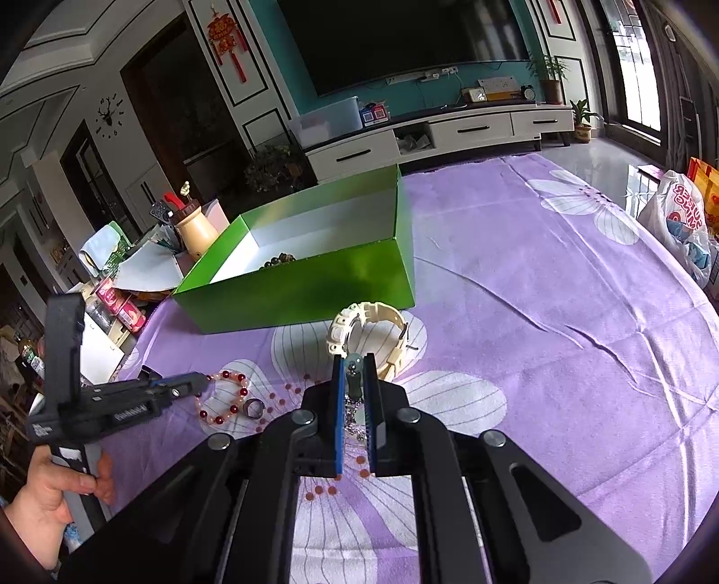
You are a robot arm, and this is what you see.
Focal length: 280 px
farther item, point 561,454 vs point 164,339 = point 164,339
foreground pick, point 432,122 vs point 503,194 = point 503,194
more distant of point 145,183 / point 441,228 = point 145,183
camera depth of point 499,191 (centimeters) = 35
point 503,194 → point 432,122 length (centimeters) = 152
3D dist point 499,191 to point 441,228 (centimeters) = 13
